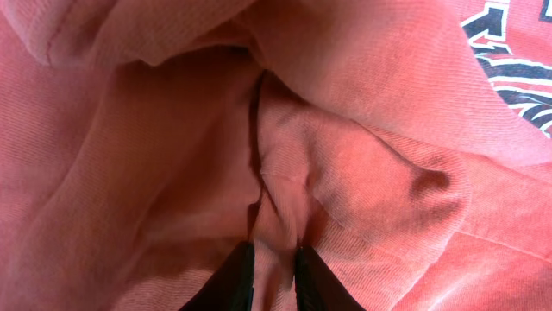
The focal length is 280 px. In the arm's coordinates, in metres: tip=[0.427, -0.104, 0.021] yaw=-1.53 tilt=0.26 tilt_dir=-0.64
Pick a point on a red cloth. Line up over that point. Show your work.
Red cloth: pixel (368, 138)
Spot straight below the gripper: (274, 255)
Offset right in the image ≈ 0.029 m
Offset up in the image ≈ 0.040 m
Image right, in the arm's axes = (cos(yaw), sin(yaw)) = (cos(-1.53), sin(-1.53)) = (0.041, -0.999)
Image up, in the arm's axes = (-sin(yaw), cos(yaw)) = (0.999, 0.041)
Move = offset right * image right + offset up * image up = 0.029 * (0.041, -0.999) + 0.040 * (0.999, 0.041) = (0.041, -0.027) m
New position = tip + move = (0.427, -0.104) + (0.041, -0.027) = (0.468, -0.131) m
Distance to move = sqrt(0.041^2 + (-0.027)^2) = 0.049 m
Lined up before the move (within 0.02 m)? 0.049 >= 0.02, so no
